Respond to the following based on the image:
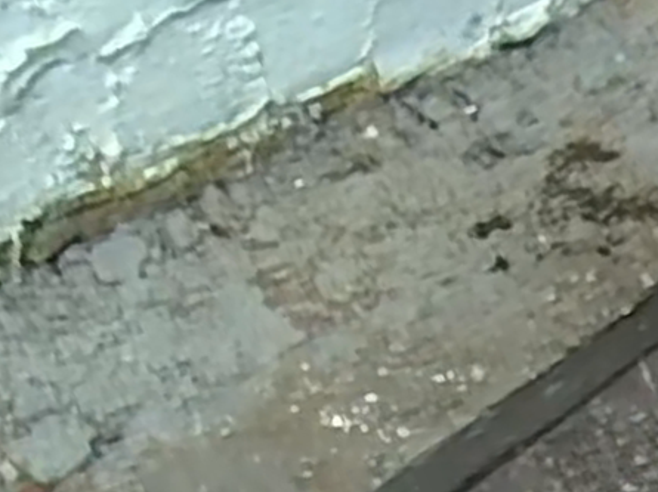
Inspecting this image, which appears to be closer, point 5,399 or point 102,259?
point 5,399

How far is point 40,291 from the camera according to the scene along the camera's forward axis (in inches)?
23.77

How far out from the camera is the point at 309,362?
1.860 feet

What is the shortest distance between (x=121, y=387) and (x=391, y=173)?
0.227 meters

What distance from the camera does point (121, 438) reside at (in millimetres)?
540

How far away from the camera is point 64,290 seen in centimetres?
60.8

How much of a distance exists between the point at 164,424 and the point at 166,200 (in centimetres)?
16.2

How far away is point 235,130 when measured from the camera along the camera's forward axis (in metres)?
0.665

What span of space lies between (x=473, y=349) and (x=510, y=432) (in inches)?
1.86

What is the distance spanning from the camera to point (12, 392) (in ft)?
1.837

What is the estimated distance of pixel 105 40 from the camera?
0.577 m

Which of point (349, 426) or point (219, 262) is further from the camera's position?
point (219, 262)

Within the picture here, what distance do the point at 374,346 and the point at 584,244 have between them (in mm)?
145

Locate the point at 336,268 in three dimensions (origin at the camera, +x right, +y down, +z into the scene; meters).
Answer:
(0.004, 0.013, 0.636)

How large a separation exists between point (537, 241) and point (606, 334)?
0.072m

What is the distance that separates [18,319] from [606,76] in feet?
1.434

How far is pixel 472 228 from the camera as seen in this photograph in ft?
2.169

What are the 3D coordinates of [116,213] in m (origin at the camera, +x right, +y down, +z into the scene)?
(-0.119, -0.018, 0.632)

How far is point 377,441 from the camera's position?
0.530 m

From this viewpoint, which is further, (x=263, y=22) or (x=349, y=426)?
(x=263, y=22)

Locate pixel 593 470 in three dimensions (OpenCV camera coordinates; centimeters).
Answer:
(14.1, 12.0, 58.7)
